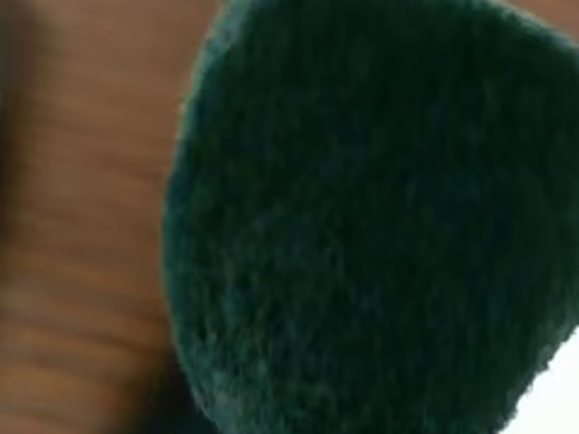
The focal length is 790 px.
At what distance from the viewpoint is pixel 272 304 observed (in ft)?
0.235

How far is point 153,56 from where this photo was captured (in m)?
0.264

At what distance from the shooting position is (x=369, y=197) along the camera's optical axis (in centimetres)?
7.1

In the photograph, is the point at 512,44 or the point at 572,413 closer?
the point at 512,44

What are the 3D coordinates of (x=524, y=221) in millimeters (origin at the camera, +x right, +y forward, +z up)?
(22, 72, 0)

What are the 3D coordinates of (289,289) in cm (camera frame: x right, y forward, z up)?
(0.0, 7.1, -0.7)

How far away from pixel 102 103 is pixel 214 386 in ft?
0.642

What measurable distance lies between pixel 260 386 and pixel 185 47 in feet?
0.692

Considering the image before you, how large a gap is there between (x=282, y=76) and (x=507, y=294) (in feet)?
0.095

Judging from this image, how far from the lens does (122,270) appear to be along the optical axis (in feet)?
0.788

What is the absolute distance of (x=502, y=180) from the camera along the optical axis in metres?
0.072

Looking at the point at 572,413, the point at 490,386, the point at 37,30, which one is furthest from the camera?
the point at 37,30

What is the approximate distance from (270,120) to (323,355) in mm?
22

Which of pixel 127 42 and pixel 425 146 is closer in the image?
pixel 425 146

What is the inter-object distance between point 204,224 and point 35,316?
0.565ft

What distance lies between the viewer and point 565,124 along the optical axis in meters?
0.073

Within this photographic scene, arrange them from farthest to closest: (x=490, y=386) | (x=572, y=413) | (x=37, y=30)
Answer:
(x=37, y=30)
(x=572, y=413)
(x=490, y=386)

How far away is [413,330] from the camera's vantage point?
7.0 centimetres

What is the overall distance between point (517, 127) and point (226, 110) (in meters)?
0.027

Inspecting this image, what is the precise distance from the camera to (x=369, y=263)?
0.231 feet

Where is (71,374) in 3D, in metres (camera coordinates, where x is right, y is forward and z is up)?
(-0.061, 0.228, -0.045)

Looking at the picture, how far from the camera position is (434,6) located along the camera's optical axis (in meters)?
0.072

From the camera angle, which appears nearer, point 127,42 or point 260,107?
point 260,107
